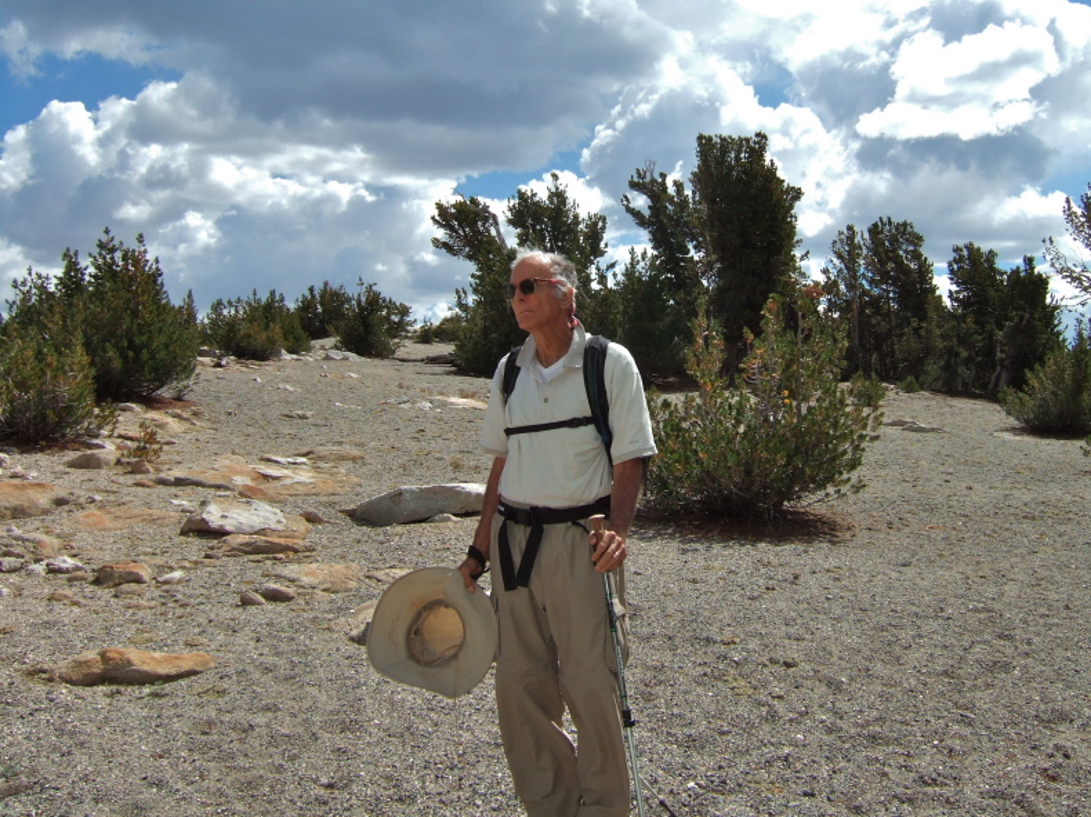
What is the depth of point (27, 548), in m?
5.895
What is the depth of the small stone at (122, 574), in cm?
533.6
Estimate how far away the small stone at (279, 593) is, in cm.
516.0
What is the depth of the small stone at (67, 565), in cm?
553.9
